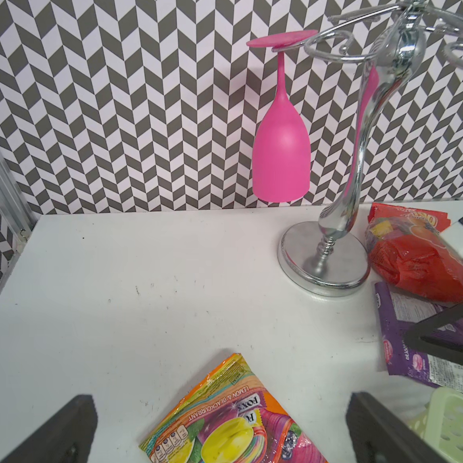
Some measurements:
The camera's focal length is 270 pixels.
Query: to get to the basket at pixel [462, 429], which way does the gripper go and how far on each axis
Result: To bring the fingertips to the basket, the gripper must move 24.0cm to the right, 16.8cm down and 9.0cm forward.
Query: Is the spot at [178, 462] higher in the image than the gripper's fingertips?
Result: No.
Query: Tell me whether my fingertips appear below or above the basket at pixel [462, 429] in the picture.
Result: In the picture, the fingertips are above the basket at pixel [462, 429].
